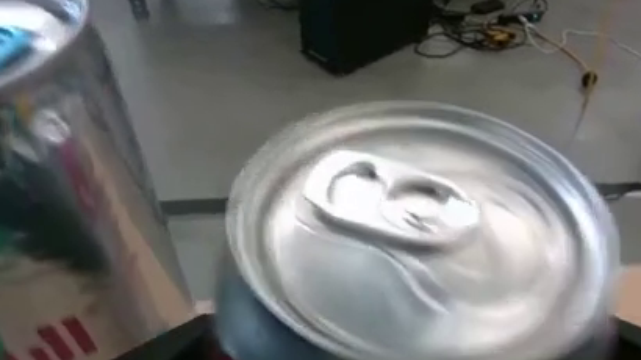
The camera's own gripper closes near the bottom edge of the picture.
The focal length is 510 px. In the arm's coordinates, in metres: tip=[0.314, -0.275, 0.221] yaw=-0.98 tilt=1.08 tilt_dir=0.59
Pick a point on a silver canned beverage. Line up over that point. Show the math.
Silver canned beverage: pixel (418, 288)
Going straight down, the gripper lands at: (415, 340)
Offset right in the image ≈ -0.002 m
Offset up in the image ≈ -0.012 m, ignoring height (the point only appears above the landing spot because of the viewpoint)
Image right, in the arm's axes = (cos(yaw), sin(yaw)) = (cos(-0.98), sin(-0.98)) = (0.557, -0.830)
Image up, in the arm's axes = (-sin(yaw), cos(yaw)) = (0.830, 0.557)
Move = offset right × image right + offset up × image up = -0.002 × (0.557, -0.830) + (-0.012) × (0.830, 0.557) = (-0.011, -0.005) m
New position = tip + move = (0.314, -0.275) + (-0.011, -0.005) = (0.303, -0.280) m
Distance to move = √((-0.011)² + (-0.005)²) = 0.012 m
Already lined up (within 0.02 m)? 0.012 < 0.02, so yes
